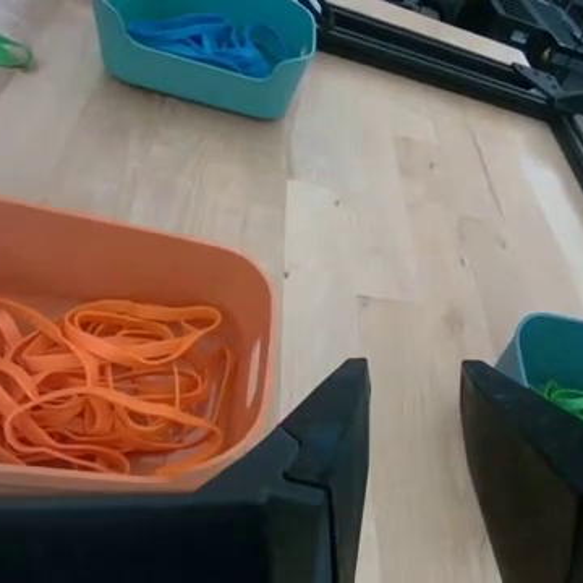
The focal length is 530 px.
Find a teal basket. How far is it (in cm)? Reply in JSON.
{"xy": [153, 70], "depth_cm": 36.6}
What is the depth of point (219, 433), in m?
0.216
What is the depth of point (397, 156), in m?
0.444
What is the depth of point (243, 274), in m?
0.238
